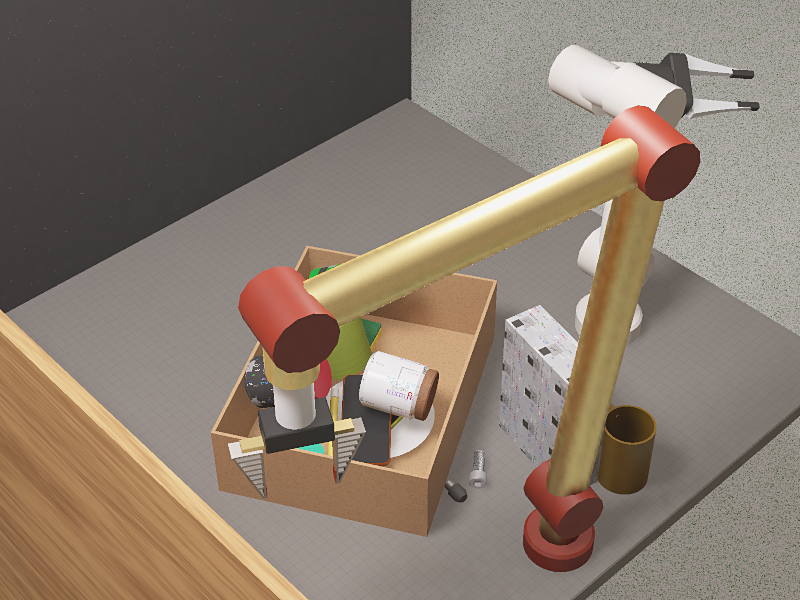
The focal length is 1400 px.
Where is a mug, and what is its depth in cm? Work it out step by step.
Location: (626, 458)
Edge pixels: (619, 493), (634, 406)
Span in pixels = sqrt((634 - 619)**2 + (493 - 406)**2) = 88 px
True span ~ 12.2 cm
Depth = focal length * true span / span in pixels = 1400 * 12.2 / 88 = 194.1 cm
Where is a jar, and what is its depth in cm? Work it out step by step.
Location: (398, 386)
Edge pixels: (363, 376), (433, 397)
Span in pixels = sqrt((433 - 363)**2 + (397 - 376)**2) = 73 px
True span ~ 10.1 cm
Depth = focal length * true span / span in pixels = 1400 * 10.1 / 73 = 193.7 cm
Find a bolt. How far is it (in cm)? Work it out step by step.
Location: (478, 470)
Edge pixels: (478, 450), (478, 487)
Span in pixels = 487 - 450 = 37 px
True span ~ 5.3 cm
Depth = focal length * true span / span in pixels = 1400 * 5.3 / 37 = 200.5 cm
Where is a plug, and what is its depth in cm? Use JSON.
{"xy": [456, 491], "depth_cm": 192.2}
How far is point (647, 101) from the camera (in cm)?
187.2
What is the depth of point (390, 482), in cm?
183.4
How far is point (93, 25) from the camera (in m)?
2.056
